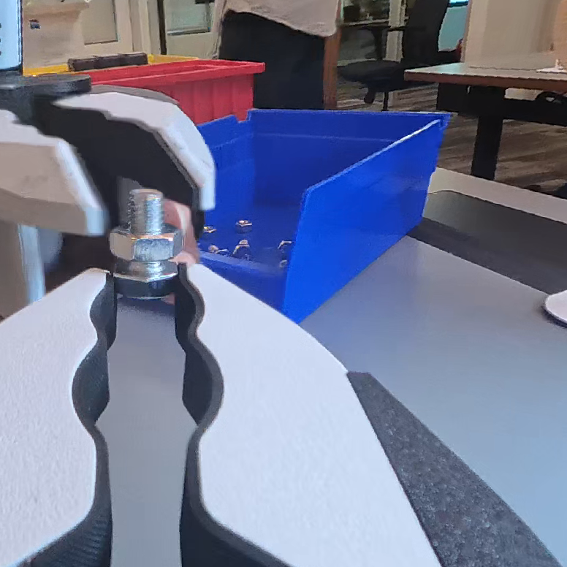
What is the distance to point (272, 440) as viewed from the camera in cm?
8.4

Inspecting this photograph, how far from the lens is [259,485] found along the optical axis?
0.076 meters

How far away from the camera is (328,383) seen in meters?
0.096

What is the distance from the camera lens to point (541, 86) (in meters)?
1.961

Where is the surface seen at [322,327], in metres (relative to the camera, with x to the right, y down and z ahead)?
(0.021, 0.032, 0.424)

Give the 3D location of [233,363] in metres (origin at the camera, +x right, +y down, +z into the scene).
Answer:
(-0.009, 0.014, 0.097)

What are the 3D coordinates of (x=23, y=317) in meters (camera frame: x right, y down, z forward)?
(-0.049, 0.006, 0.101)

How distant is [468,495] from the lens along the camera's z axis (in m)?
0.081

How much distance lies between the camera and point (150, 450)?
0.965 feet

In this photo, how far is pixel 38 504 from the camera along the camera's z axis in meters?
0.067

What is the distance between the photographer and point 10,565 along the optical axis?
59 millimetres

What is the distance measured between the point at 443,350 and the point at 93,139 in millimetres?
288

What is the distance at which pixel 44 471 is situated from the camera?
2.80 inches
